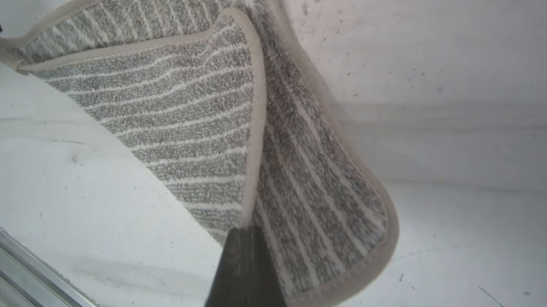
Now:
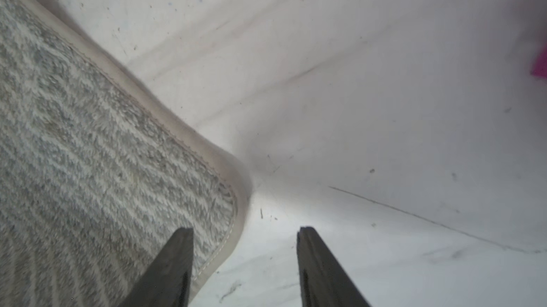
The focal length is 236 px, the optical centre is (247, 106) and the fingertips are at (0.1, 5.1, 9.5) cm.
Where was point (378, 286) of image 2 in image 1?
out of view
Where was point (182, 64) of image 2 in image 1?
[393, 128]
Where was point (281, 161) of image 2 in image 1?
[443, 246]
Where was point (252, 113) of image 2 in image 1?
[436, 197]
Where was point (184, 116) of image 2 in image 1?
[372, 168]
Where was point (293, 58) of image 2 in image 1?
[501, 175]
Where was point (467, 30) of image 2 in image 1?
out of view
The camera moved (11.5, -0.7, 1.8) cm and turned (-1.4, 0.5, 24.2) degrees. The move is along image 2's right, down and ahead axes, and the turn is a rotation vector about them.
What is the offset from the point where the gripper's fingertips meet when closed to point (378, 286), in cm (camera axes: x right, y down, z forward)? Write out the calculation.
Same point in image 1: out of view, so can't triangulate
Depth ≈ 11.9 cm
Right of the camera ≈ 6.6 cm
Down from the camera ≈ 8.6 cm
Offset = (right, down, depth) − fingertips = (6.6, 8.6, 11.9) − (0.1, 5.1, 9.5) = (6.5, 3.5, 2.4) cm
If I closed now, would that point be between the fingertips? no
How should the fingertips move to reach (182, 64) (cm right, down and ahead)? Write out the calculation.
Same point in image 1: (393, 128)
Lens distortion: small
Without the rotation = (393, 128) rotated by (1.4, -0.5, -24.2) degrees = (385, 61)
Disparity in x = 385 − 182 = 203 px
Pixels from centre = 385 − 247 = 138 px
Depth = (focal length × move right − pixels from centre × move ahead) ÷ disparity = (236 × 11.5 − 138 × 1.8) ÷ 203 = (2714 − 248.4) ÷ 203 = 2465.6 ÷ 203 = 12.1 cm
Right of the camera ≈ -3.3 cm
Down from the camera ≈ -2.0 cm
Offset = (right, down, depth) − fingertips = (-3.3, -2.0, 12.1) − (0.1, 5.1, 9.5) = (-3.4, -7.1, 2.6) cm
If I closed now, would that point be between the fingertips? no
